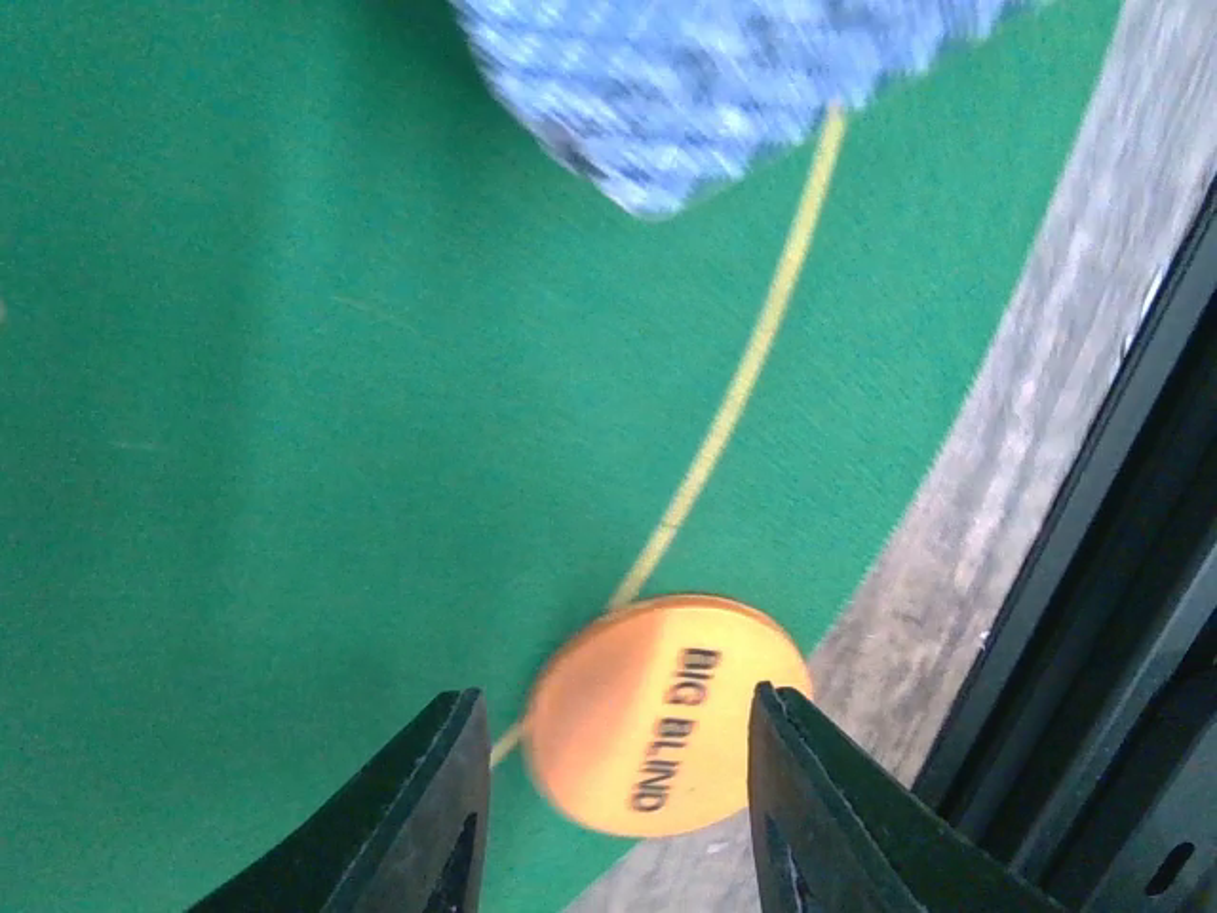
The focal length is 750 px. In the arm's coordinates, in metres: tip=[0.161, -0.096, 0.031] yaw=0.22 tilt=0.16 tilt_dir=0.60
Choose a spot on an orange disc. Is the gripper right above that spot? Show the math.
Orange disc: at (636, 723)
Going straight down, the gripper lands at: (595, 623)
Gap right in the image ≈ 0.006 m
Gap up in the image ≈ -0.020 m
Image right, in the arm's axes = (cos(yaw), sin(yaw)) = (cos(0.22), sin(0.22)) = (0.976, 0.218)
Image up, in the arm's axes = (-sin(yaw), cos(yaw)) = (-0.218, 0.976)
Move = gap right × image right + gap up × image up = 0.006 × (0.976, 0.218) + (-0.020) × (-0.218, 0.976) = (0.010, -0.018) m
Target = tip + move = (0.161, -0.096) + (0.010, -0.018) = (0.171, -0.114) m
Distance to move = √(0.010² + (-0.018)²) = 0.021 m
Lined up (within 0.02 m)? 0.021 ≥ 0.02, so no
